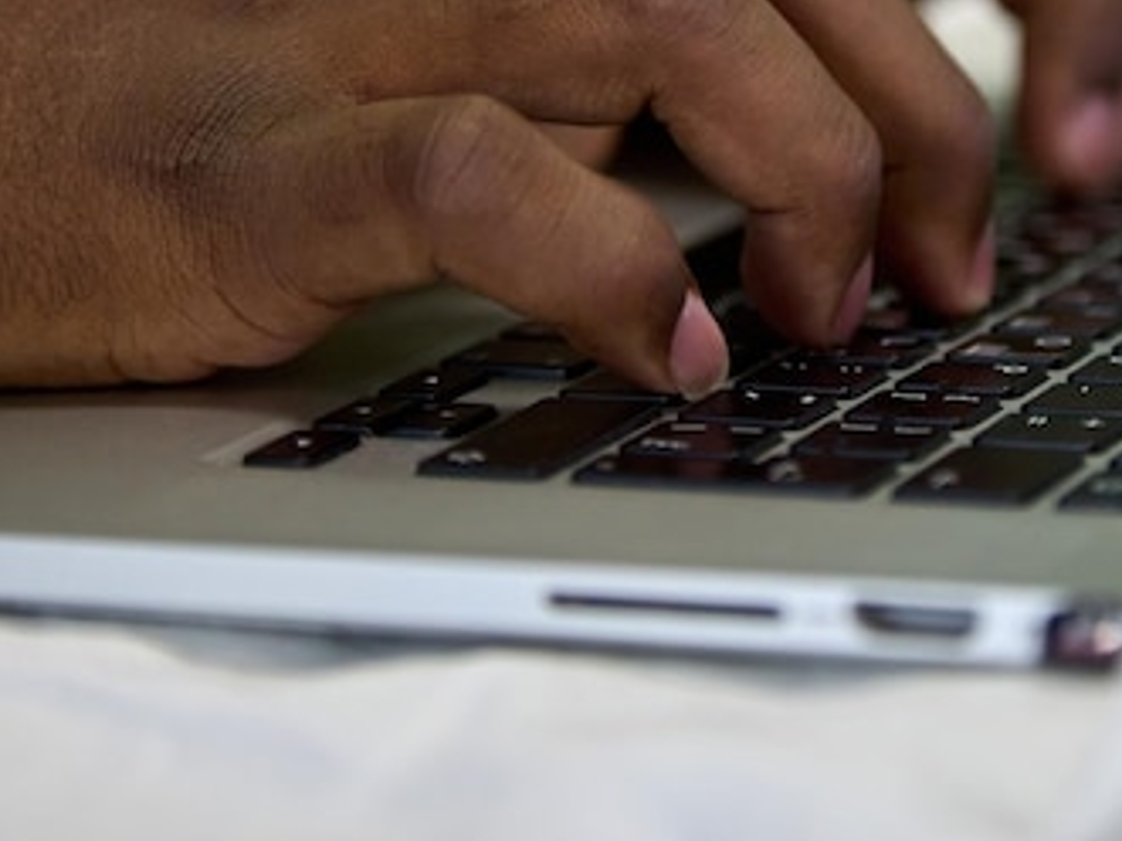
the depth at the laptop side port located at (916, 618), in mm? Reply in plain English. Looks like 525 millimeters.
From end to end, how long is the laptop side port located at (916, 618), in mm? Reply in plain English. Probably 14 millimeters.
Distance between the laptop side port located at (916, 618) and the laptop keyboard located at (998, 384) please
Use mm. Reply in plain English. 121 millimeters
